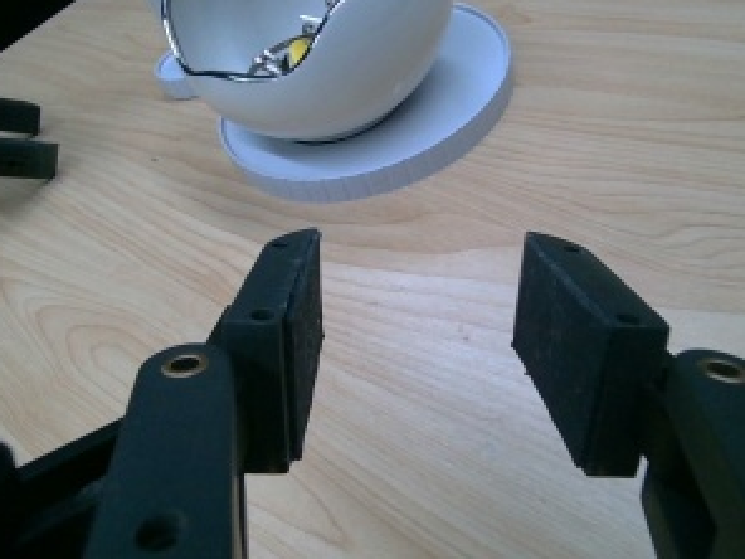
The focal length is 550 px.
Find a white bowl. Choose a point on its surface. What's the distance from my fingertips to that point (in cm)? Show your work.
Where the fingertips would meet: pixel (419, 288), depth: about 11.2 cm
White bowl: pixel (245, 1), depth: about 30.2 cm
Forward = object depth - fingertip depth = 30.2 - 11.2 = 19.0 cm
Right of the fingertips: about -8.2 cm
Down from the fingertips: about -14.8 cm
Total distance = sqrt(forward^2 + right^2 + down^2) = sqrt(19.0^2 + (-8.2)^2 + (-14.8)^2) = 25.4 cm
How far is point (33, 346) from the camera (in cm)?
26.1
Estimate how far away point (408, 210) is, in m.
0.252
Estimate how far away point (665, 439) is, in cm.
7.1
